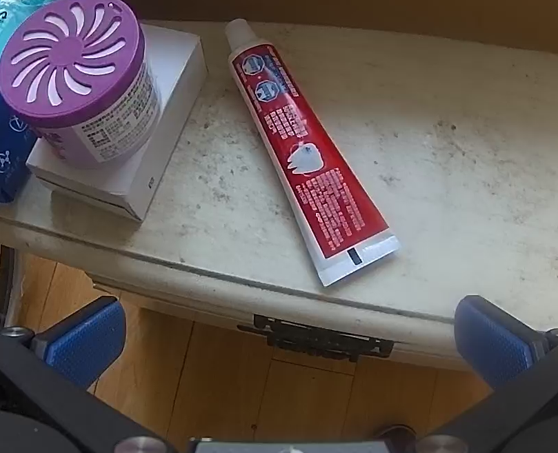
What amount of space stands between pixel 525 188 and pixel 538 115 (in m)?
0.05

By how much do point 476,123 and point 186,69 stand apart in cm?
15.9

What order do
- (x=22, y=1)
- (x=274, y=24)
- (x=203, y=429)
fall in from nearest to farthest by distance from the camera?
(x=22, y=1) < (x=274, y=24) < (x=203, y=429)

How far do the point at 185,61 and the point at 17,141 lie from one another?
96mm

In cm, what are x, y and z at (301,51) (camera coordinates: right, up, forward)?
(1.2, 10.0, 28.2)

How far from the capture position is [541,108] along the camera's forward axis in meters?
0.27

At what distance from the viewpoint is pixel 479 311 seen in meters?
0.12

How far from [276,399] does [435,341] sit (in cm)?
61.0

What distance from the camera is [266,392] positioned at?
804mm

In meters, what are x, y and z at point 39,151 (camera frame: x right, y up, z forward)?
(-0.114, 0.034, 0.224)

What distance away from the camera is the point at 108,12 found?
0.625 ft

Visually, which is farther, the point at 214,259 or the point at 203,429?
the point at 203,429

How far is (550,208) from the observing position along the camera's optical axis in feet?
0.83

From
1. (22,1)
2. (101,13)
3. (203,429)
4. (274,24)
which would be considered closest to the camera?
(101,13)

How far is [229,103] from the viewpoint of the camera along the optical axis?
0.27 metres

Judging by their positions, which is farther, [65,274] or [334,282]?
[65,274]

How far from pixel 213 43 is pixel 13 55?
0.419 ft

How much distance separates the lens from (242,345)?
82.4 cm

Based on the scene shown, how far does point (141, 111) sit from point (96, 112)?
0.093 ft

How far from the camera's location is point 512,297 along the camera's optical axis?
0.785ft

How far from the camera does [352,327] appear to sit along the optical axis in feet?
0.80

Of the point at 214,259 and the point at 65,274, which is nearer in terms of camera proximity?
the point at 214,259

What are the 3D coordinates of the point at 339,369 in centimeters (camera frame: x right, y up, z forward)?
(9.6, -23.4, 81.1)
